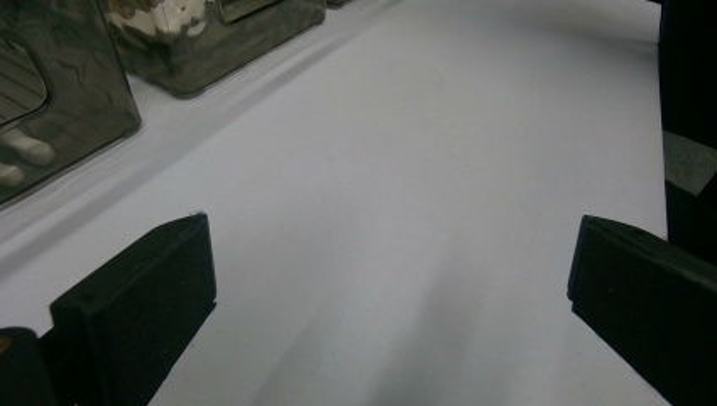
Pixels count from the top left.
Depth check: which is nearer the camera, the spot at pixel (x=68, y=156) or the spot at pixel (x=406, y=82)? Reply in plain English.
Answer: Of the spot at pixel (x=68, y=156) and the spot at pixel (x=406, y=82), nearest the camera position is the spot at pixel (x=68, y=156).
What's the camera depth reading for the spot at pixel (x=607, y=142)? Reply in plain English.
Answer: From the lens, the spot at pixel (x=607, y=142) is about 0.237 m away.
Give me the range from the camera to the spot at pixel (x=367, y=183). Reply in plain English.
Answer: The distance from the camera to the spot at pixel (x=367, y=183) comes out to 0.187 m.
Answer this for the image: the spot at pixel (x=389, y=46) closer to the camera than the spot at pixel (x=350, y=210)?
Answer: No
The spot at pixel (x=153, y=126) is how far from the spot at pixel (x=406, y=82)? Reply in plain English.
Answer: The spot at pixel (x=153, y=126) lies at a distance from the spot at pixel (x=406, y=82) of about 0.160 m.
Give me the range from the camera to the spot at pixel (x=153, y=126). Reply in plain English.
Answer: The spot at pixel (x=153, y=126) appears at a camera distance of 0.194 m.
